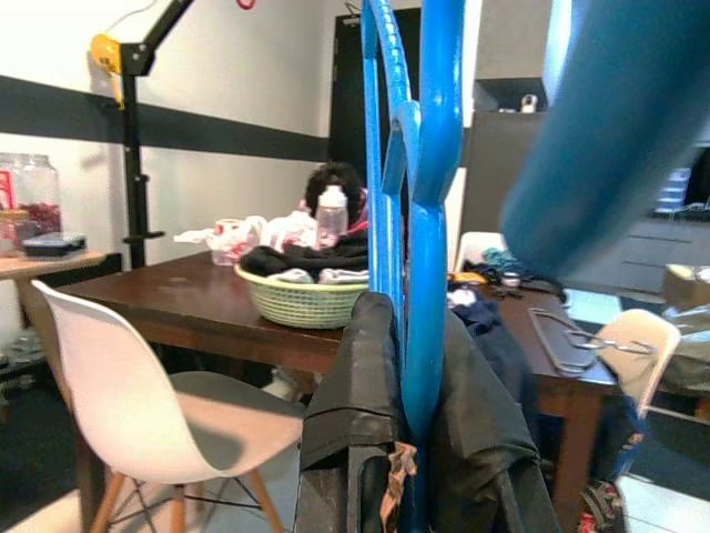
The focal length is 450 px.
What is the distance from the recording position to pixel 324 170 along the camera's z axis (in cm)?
129.3

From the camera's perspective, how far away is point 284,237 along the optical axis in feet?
4.014

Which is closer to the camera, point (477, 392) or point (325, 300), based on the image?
point (477, 392)

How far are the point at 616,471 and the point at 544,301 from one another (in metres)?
0.396

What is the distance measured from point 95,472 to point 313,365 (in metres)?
0.592

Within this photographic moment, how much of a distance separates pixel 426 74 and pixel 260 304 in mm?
758

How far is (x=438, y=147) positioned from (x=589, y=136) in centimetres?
2.1

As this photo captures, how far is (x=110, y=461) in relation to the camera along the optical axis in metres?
0.780

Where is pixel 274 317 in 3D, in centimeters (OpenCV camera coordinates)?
(-14.6, 10.1, 78.6)

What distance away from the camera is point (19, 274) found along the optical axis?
0.959 metres

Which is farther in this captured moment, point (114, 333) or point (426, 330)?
point (114, 333)

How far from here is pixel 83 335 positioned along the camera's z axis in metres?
0.711

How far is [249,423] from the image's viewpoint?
93.2 cm

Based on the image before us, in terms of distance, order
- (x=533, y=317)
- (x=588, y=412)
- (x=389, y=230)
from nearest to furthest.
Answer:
(x=389, y=230) < (x=588, y=412) < (x=533, y=317)

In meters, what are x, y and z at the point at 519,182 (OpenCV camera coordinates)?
(0.027, -0.013, 0.073)

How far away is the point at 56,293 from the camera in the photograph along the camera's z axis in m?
0.697

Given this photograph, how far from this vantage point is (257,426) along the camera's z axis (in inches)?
36.39

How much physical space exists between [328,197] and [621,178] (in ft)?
3.232

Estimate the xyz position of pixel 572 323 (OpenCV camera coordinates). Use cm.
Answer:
(44.1, 13.1, 91.2)

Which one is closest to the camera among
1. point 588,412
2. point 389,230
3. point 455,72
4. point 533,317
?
point 455,72

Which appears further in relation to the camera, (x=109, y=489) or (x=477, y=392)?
(x=109, y=489)

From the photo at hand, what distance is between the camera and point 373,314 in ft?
0.289
